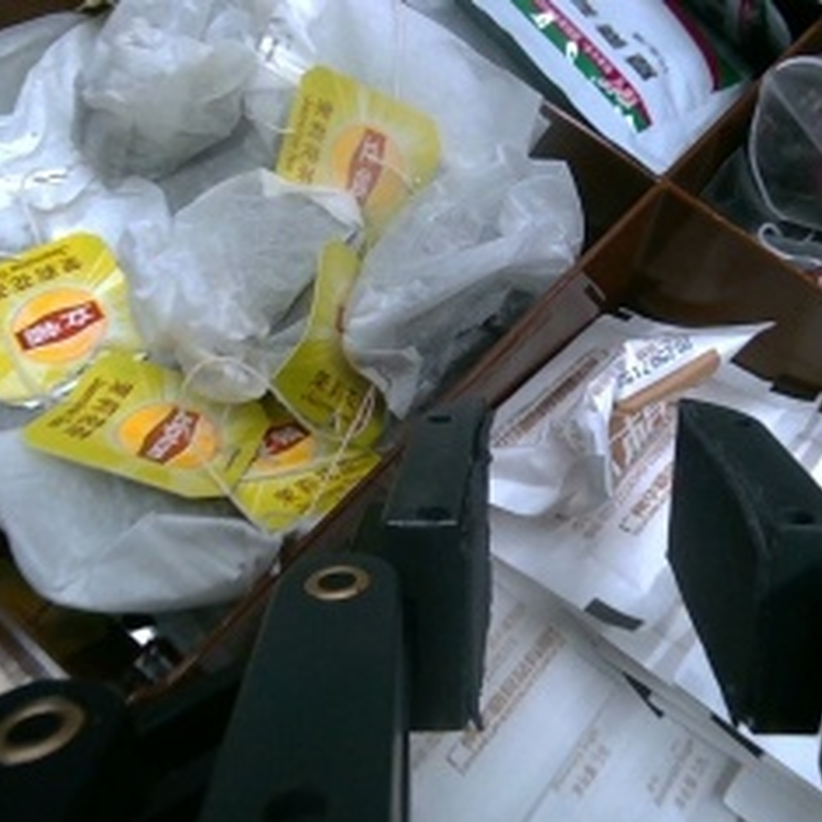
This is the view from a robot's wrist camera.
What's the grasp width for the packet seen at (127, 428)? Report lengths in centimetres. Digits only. 3
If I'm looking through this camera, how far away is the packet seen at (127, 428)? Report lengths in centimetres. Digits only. 12
